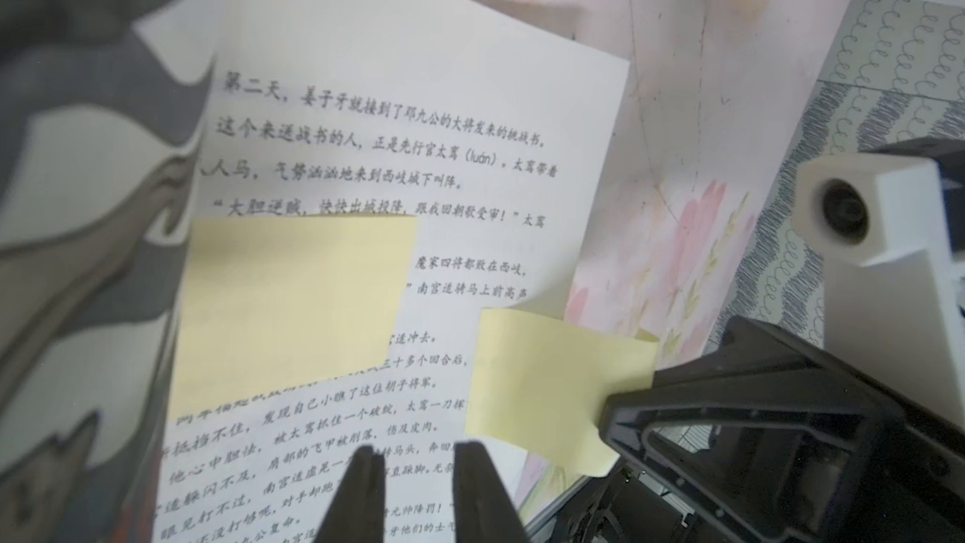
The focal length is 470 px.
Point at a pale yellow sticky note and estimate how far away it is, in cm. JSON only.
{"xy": [549, 389], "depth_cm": 18.8}
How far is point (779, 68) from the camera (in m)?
0.390
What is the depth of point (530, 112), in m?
0.174
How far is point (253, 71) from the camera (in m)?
0.106
